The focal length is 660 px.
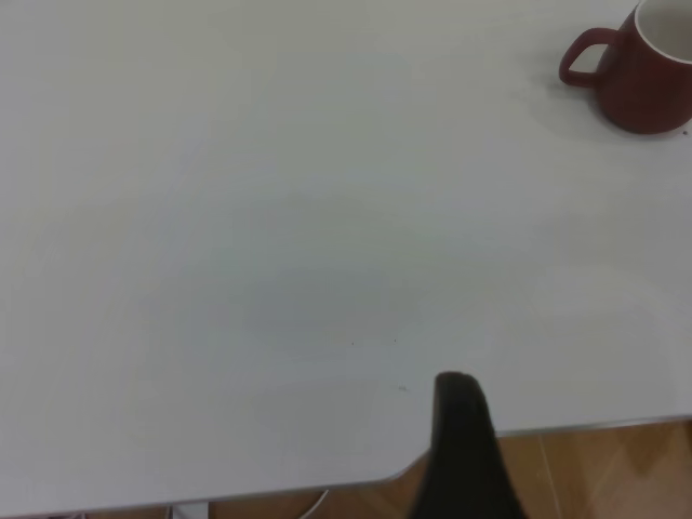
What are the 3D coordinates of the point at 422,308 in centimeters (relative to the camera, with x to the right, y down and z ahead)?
(5.3, 3.2, 50.7)

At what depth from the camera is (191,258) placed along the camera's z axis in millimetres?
523

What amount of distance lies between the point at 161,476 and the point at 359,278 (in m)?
0.20

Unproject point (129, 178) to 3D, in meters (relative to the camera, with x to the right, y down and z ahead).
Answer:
(-0.187, -0.074, 0.554)

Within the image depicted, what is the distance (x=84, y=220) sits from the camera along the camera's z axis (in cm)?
53.7

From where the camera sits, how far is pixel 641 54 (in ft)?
1.70

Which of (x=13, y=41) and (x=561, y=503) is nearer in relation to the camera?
(x=13, y=41)

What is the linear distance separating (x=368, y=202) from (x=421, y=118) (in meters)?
0.10

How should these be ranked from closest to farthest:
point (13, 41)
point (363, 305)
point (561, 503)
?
point (363, 305) → point (13, 41) → point (561, 503)

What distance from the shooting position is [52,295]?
1.668 ft

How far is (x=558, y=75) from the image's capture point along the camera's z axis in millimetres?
608

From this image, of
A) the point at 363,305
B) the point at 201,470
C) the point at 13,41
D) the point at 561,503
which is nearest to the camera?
the point at 201,470

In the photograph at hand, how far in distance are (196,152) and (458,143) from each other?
8.88 inches

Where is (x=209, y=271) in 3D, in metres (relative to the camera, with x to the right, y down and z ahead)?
(-0.113, 0.004, 0.519)

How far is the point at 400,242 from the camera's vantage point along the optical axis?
20.93 inches

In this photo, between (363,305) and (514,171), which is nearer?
(363,305)

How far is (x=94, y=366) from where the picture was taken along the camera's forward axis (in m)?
0.48

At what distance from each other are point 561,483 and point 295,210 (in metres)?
1.06

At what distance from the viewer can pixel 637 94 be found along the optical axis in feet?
1.79

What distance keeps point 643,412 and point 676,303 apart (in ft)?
0.31

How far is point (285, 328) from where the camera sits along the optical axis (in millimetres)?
499

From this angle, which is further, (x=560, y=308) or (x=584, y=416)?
(x=560, y=308)

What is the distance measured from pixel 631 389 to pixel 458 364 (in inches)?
4.90
